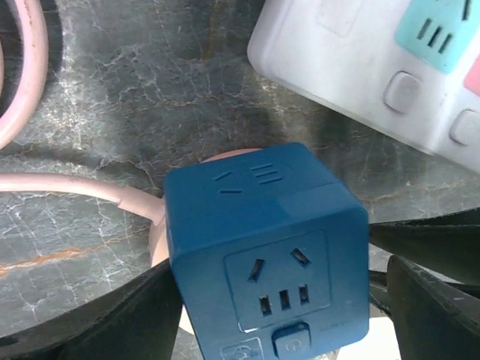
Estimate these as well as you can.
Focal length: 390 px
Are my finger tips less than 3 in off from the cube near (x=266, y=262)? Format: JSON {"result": true}
